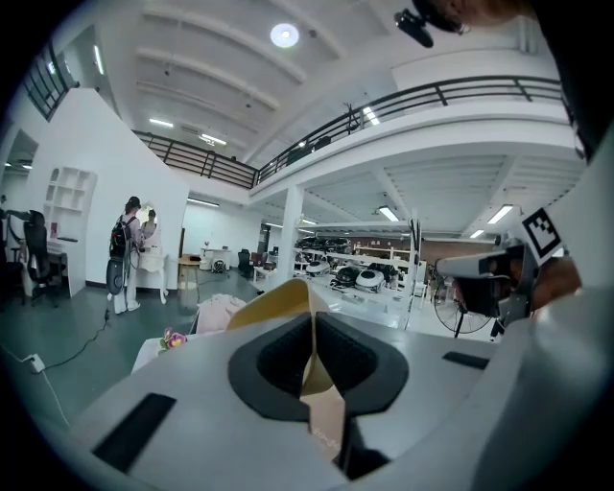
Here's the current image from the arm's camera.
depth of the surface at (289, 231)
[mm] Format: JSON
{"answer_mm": 2623}

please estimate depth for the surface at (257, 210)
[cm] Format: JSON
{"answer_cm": 571.2}

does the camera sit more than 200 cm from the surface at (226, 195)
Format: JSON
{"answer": true}

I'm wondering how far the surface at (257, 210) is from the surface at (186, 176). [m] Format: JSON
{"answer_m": 2.981}

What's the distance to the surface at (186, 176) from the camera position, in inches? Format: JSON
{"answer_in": 118.1}

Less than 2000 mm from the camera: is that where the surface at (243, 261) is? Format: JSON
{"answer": false}

